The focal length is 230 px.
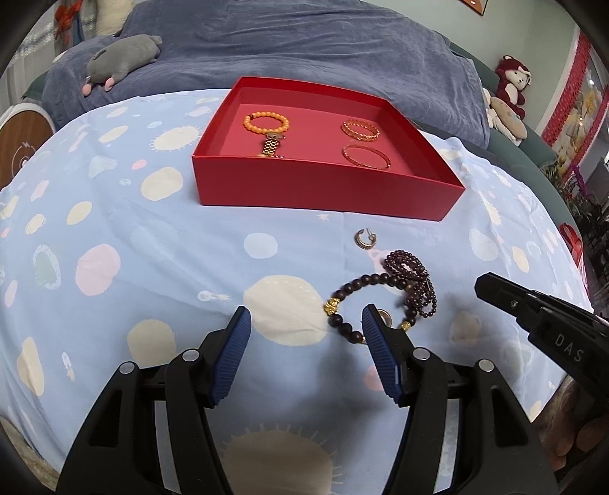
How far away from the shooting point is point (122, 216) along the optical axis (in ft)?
0.511

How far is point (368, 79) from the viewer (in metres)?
0.816

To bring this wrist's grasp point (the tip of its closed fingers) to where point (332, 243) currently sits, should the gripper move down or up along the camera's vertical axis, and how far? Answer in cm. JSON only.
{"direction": "up", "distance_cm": 3.8}

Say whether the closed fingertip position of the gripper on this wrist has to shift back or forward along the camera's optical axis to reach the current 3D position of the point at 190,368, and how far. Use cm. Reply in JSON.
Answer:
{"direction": "back", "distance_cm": 6.4}

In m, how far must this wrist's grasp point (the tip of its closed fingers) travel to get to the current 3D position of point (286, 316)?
0.015

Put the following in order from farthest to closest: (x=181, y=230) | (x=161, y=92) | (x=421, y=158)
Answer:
1. (x=161, y=92)
2. (x=421, y=158)
3. (x=181, y=230)

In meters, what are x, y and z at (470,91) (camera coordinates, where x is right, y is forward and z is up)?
(0.989, 0.896, 0.934)

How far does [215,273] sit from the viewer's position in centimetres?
14.6

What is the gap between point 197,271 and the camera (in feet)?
0.472

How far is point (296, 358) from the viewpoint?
124mm

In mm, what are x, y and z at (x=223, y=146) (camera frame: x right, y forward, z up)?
(-90, 233, 112)

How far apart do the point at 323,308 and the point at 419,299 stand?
0.074 meters

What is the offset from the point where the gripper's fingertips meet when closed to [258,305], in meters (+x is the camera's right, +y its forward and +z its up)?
(-0.028, 0.009, -0.001)

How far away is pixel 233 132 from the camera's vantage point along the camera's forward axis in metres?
0.253

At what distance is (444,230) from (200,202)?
9.36 inches

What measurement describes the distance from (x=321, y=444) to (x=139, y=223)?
0.202 metres

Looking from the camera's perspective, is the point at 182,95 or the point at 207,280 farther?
the point at 182,95

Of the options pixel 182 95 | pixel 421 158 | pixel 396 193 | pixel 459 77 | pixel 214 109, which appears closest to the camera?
pixel 396 193

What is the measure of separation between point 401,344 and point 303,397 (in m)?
0.066

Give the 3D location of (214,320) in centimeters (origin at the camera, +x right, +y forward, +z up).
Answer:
(-5.4, 12.7, -4.4)

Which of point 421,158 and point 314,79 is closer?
point 421,158

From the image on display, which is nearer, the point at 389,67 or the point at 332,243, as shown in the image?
the point at 332,243

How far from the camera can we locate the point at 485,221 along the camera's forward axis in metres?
0.238

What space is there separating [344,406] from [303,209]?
15.0 cm

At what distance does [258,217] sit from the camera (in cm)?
18.1

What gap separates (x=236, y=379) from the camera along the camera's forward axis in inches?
4.35

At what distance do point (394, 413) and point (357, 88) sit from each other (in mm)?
971
